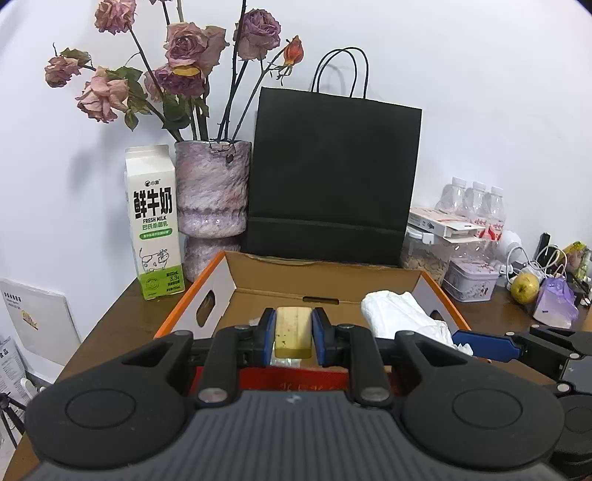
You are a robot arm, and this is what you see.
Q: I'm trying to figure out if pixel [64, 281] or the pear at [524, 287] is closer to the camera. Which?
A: The pear at [524, 287]
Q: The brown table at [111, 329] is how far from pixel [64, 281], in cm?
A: Approximately 45.7 cm
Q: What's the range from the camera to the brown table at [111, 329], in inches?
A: Approximately 12.1 in
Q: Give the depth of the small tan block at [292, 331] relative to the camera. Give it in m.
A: Approximately 0.124 m
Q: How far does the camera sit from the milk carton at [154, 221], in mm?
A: Approximately 360 mm
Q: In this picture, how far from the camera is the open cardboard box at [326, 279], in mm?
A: Approximately 427 mm
